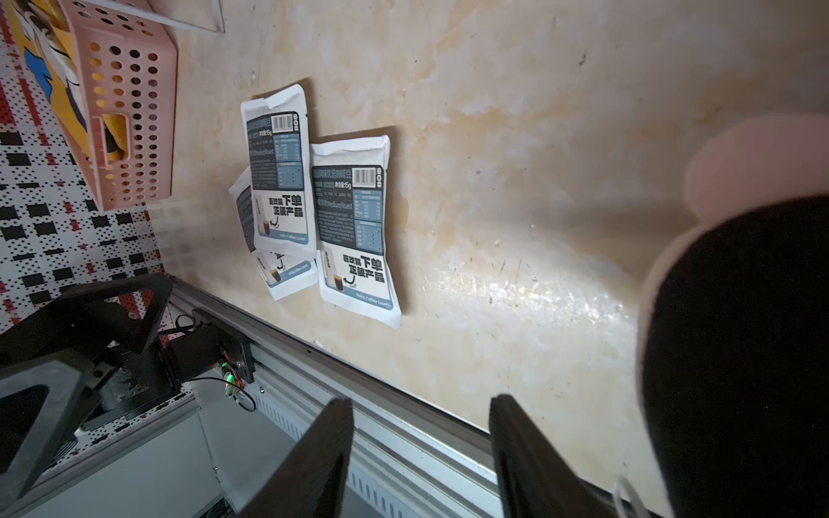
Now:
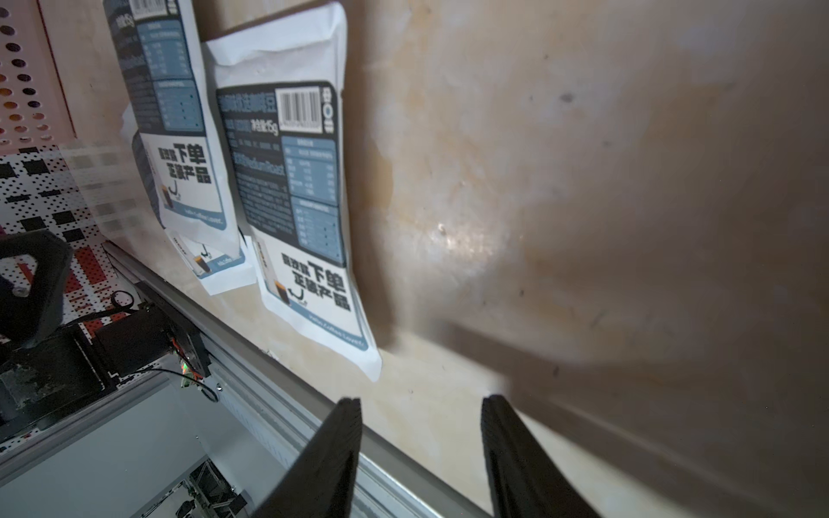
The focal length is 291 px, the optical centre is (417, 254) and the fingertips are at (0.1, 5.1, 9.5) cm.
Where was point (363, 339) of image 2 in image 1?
[390, 302]
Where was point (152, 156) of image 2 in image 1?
[261, 203]
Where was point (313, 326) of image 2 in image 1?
[357, 302]
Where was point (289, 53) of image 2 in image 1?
[360, 152]
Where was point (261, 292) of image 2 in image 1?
[320, 288]
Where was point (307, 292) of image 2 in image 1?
[357, 277]
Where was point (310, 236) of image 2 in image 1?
[364, 240]
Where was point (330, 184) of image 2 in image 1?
[378, 211]
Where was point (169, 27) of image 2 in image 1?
[292, 137]
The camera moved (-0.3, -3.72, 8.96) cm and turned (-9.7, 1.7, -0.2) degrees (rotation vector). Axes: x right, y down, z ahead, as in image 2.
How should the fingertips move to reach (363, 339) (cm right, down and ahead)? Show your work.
In image 1: (390, 302)
Lens distortion: small
Corrected for the turn = (390, 302) rotated by (9.7, -1.7, 0.2) degrees = (382, 252)
Shift in y = 252 - 339 = -87 px
Pixels from centre = 252 - 254 = -2 px
Depth = (focal length * move down - pixels from centre * move ahead) / shift = (291 * (-3.72) - (-2) * 8.96) / (-87) = (-1082.52 - (-17.92)) / (-87) = -1064.6 / (-87) = 12.2 cm
Right of the camera ≈ -2.3 cm
Down from the camera ≈ 3.3 cm
From the fingertips = (right, down, depth) - fingertips = (-2.3, 3.3, 12.2) - (0.1, 5.1, 9.5) = (-2.4, -1.8, 2.7) cm
Would closing now pinch that exact spot? no
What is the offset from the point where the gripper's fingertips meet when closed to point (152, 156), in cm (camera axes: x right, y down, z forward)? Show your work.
In image 1: (261, 203)
Lens distortion: small
Corrected for the turn = (261, 203) rotated by (9.7, -1.7, 0.2) degrees = (242, 148)
Shift in x = 242 - 152 = 90 px
Pixels from centre = 242 - 417 = -175 px
Depth = (focal length * move right - pixels from centre * move ahead) / shift = (291 * (-0.3) - (-175) * 8.96) / 90 = (-87.3 - (-1568)) / 90 = 1480.7 / 90 = 16.5 cm
Right of the camera ≈ -15.1 cm
Down from the camera ≈ -5.2 cm
From the fingertips = (right, down, depth) - fingertips = (-15.1, -5.2, 16.5) - (0.1, 5.1, 9.5) = (-15.2, -10.3, 7.0) cm
Would closing now pinch that exact spot? no
